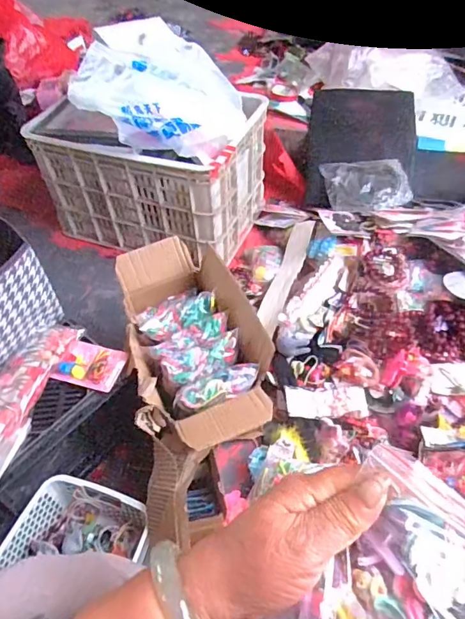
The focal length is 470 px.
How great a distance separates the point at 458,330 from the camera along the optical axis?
3.061 feet

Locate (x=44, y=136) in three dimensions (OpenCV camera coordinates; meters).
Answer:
(-0.431, -0.395, 1.086)

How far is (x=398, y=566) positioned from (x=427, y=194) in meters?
1.224

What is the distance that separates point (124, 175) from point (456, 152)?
842mm

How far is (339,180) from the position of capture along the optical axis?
1237 mm

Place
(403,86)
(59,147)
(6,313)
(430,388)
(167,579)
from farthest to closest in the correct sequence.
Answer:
(403,86)
(59,147)
(430,388)
(6,313)
(167,579)

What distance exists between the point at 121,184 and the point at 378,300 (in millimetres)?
636

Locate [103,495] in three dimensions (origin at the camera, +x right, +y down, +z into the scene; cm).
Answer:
(-20.6, 29.7, 75.7)

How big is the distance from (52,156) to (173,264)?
0.463 meters

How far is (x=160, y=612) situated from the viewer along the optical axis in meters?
0.243

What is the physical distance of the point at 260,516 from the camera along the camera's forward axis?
252 millimetres

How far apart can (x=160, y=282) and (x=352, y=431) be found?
456 mm

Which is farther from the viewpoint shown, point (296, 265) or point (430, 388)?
point (296, 265)

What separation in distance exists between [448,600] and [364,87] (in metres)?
1.391

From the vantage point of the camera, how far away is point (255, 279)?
112.9 centimetres

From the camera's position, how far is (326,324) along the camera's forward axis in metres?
0.951

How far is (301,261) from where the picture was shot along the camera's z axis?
110.3 centimetres

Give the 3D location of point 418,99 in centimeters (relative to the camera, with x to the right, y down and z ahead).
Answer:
(53.8, -61.0, 137.5)

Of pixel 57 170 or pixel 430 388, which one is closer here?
pixel 430 388

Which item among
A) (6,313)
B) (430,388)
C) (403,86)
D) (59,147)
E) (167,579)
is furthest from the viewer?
(403,86)

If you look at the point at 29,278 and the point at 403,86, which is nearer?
the point at 29,278

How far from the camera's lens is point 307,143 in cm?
134.7

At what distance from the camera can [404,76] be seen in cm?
137.5
